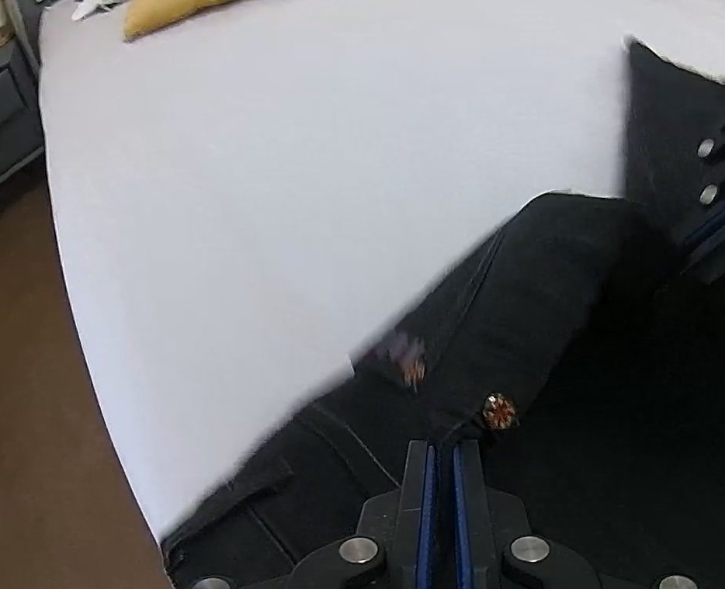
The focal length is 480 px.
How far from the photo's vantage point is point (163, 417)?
26.9cm

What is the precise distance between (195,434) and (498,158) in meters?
0.323

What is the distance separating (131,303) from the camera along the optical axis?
0.326 metres

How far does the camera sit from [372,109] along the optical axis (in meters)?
0.458

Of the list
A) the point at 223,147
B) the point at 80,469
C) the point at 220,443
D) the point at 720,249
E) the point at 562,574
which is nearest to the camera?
the point at 562,574

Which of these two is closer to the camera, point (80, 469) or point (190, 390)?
point (190, 390)

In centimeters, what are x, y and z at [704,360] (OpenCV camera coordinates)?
(21.9, 3.8, 25.1)

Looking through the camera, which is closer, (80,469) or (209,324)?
(209,324)

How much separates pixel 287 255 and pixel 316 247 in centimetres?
2.1

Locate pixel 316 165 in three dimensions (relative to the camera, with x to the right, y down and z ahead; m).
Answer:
(-0.042, -0.111, 0.404)

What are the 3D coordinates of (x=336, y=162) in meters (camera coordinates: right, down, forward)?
(-0.025, -0.114, 0.404)

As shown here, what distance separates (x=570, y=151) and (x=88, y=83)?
684 mm

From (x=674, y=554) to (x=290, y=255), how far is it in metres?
0.298

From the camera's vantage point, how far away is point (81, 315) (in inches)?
13.05

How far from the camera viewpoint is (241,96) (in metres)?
0.500

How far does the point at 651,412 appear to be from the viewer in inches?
8.20

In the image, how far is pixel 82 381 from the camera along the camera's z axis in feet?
2.890

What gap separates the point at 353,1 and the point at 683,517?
80.8 centimetres

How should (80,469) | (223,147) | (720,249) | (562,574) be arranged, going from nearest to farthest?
(562,574)
(720,249)
(223,147)
(80,469)

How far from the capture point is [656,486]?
18.5 centimetres

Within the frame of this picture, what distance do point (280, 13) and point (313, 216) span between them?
0.522m

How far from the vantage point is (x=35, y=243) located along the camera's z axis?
1.141m

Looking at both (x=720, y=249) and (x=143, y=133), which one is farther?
(x=143, y=133)
